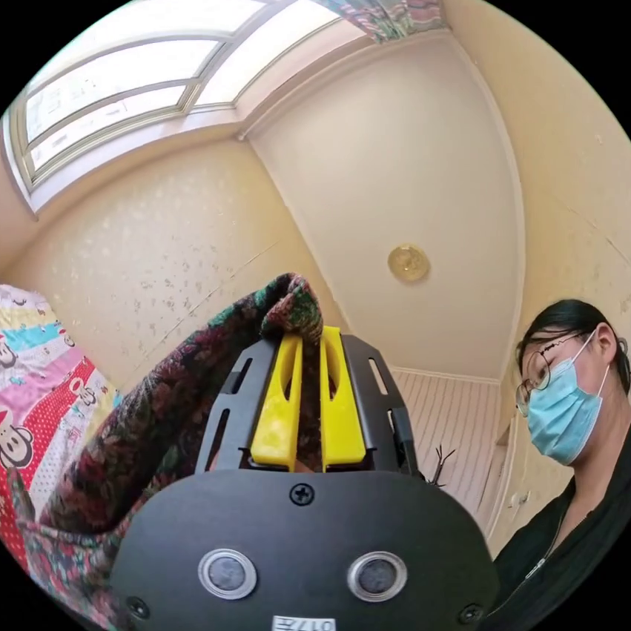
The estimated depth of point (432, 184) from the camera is 1.64m.
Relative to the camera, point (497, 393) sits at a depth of 2.43m.
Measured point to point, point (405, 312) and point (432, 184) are 1.66m apart.
